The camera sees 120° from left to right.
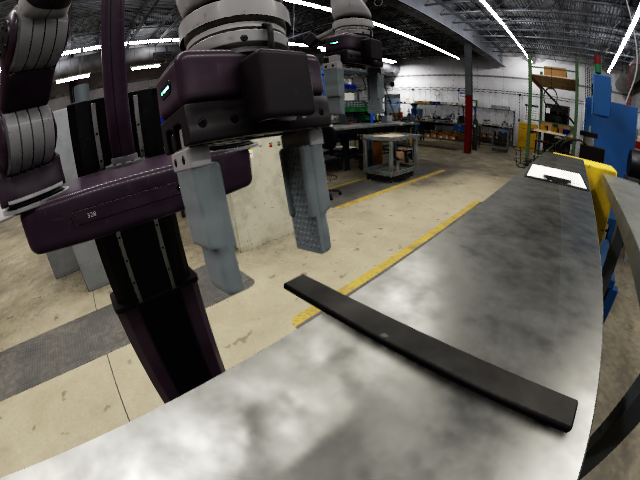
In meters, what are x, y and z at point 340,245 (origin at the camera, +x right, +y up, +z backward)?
(0.201, -0.054, -3.008)

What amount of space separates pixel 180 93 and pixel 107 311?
263.5cm

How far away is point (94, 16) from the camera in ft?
13.40

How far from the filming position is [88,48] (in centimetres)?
477.6

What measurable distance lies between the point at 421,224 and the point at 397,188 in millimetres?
1610

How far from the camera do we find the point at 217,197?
6.02 inches

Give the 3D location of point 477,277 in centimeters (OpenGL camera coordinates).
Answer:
(18.4, -4.4, -32.4)

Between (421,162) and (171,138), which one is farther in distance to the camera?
(421,162)

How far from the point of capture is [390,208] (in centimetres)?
395.9

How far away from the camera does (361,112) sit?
6.21 meters

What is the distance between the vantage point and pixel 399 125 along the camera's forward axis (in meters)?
6.25

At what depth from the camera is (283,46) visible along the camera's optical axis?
0.494 ft

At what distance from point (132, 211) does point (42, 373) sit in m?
2.10

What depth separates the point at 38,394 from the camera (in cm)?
118.6

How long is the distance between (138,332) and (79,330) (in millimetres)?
1852

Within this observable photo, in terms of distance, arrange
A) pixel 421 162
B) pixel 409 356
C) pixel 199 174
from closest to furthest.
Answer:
pixel 199 174, pixel 409 356, pixel 421 162

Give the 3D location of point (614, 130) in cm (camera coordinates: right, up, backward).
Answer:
(294.8, 109.6, -191.3)

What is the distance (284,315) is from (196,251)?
1514 mm

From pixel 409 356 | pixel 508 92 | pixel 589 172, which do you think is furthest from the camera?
pixel 508 92

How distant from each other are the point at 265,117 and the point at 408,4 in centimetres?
668.4

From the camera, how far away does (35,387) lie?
122.8cm

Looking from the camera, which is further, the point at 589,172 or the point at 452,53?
the point at 452,53
